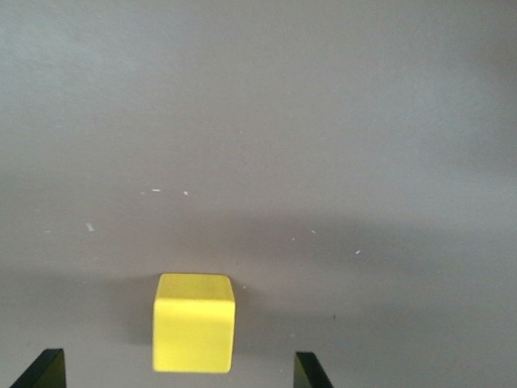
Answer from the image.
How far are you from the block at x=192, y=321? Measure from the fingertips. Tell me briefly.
The separation between the fingertips and the block at x=192, y=321 measures 75 mm.
